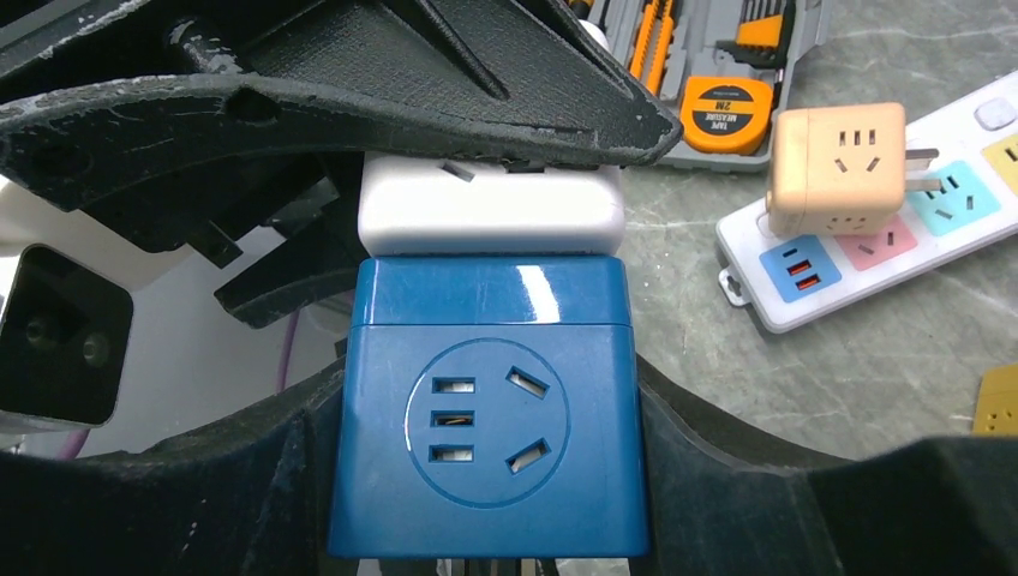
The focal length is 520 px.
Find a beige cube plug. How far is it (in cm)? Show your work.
Position in the image: (836, 195)
Edges: (836, 107), (836, 234)
Size in pixels = 234 - 107 = 127 px
Physical size ≈ 6.8 cm
Distance from the camera = focal length × physical size / size in pixels = 520 × 6.8 / 127 = 27.8 cm
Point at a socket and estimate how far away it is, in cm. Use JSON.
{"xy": [948, 207], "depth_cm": 28.5}
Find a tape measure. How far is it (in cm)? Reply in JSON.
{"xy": [726, 102], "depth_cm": 36.0}
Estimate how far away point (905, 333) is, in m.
0.312
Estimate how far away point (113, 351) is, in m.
0.150
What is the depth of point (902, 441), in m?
0.297
